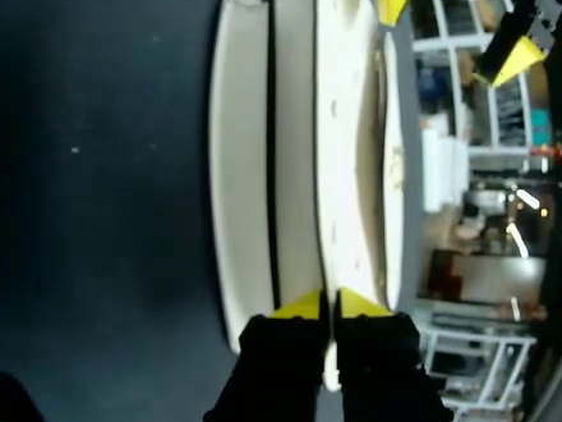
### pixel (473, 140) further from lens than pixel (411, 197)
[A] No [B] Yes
B

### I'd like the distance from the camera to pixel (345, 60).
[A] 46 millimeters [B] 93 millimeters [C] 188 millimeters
B

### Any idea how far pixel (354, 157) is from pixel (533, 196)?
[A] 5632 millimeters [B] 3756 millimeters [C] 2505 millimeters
B

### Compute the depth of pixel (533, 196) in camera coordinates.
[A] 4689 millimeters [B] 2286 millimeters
B

